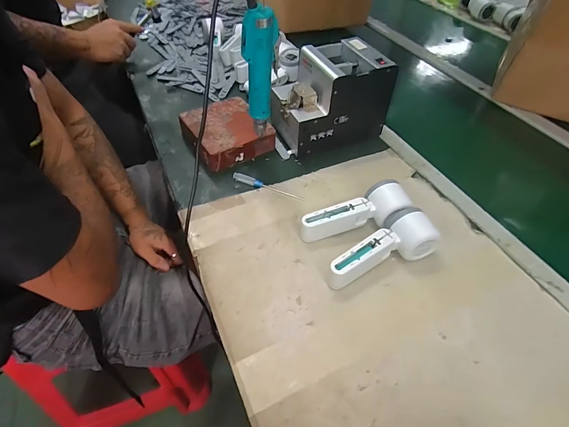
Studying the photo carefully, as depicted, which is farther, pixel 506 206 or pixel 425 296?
pixel 506 206

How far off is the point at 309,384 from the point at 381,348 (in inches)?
3.67

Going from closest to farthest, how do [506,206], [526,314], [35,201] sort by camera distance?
1. [35,201]
2. [526,314]
3. [506,206]

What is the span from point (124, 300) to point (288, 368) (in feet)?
1.130

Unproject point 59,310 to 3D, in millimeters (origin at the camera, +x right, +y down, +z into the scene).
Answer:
(-350, 151, 528)

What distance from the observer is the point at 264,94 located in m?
0.511

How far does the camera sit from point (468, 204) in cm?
54.2

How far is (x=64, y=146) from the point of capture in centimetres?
49.3

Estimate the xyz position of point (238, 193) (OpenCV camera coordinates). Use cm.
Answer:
(-7.6, -3.3, 55.6)

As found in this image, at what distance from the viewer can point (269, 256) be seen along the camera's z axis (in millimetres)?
472

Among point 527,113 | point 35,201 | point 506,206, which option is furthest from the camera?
point 506,206

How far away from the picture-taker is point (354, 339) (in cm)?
39.6

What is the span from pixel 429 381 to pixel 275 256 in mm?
233

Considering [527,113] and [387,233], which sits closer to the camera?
[387,233]

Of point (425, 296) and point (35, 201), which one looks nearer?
point (35, 201)

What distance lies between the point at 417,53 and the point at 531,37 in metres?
0.336

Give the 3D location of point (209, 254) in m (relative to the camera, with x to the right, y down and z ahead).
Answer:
(-0.104, 0.057, 0.472)

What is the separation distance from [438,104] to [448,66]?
4.09 inches

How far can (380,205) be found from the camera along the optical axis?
495 mm

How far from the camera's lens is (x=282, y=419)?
343mm

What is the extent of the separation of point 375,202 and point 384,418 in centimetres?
27.5

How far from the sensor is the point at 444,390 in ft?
1.173

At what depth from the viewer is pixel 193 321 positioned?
59.9 centimetres
